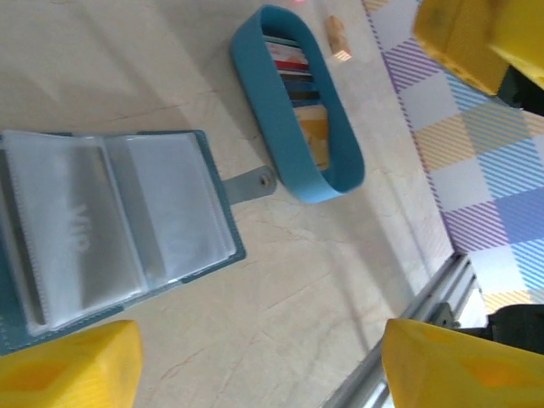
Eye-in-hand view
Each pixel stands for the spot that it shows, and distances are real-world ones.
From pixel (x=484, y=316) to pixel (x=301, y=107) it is 59 cm.
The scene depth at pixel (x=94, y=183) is 20 cm.
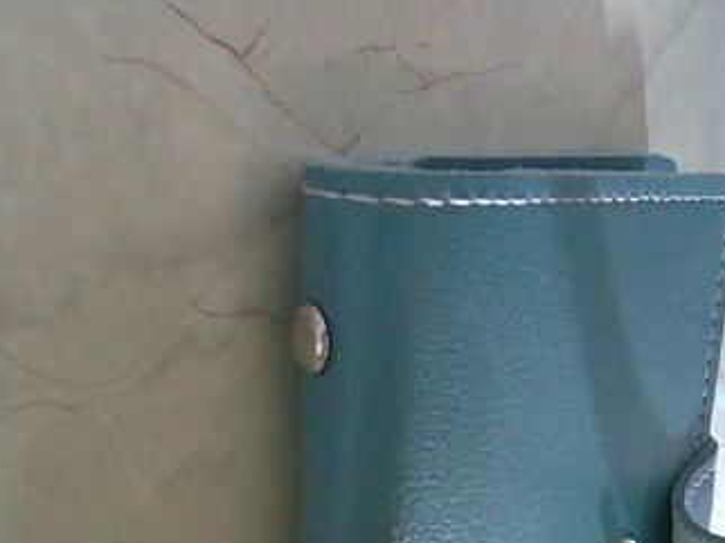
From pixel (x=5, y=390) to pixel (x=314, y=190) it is 3 cm.
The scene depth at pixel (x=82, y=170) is 7 cm.
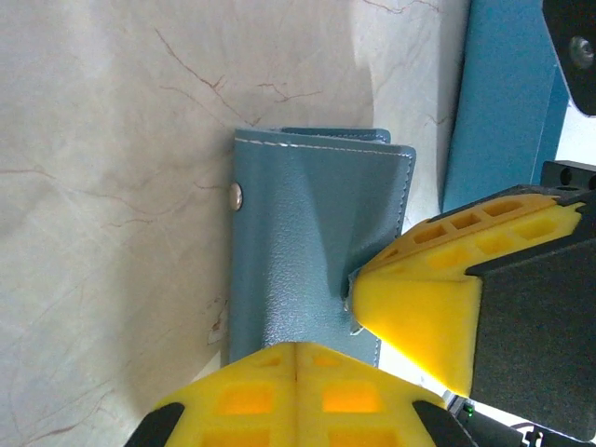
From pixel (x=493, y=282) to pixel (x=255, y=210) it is 6 cm.
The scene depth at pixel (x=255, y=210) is 9 cm.
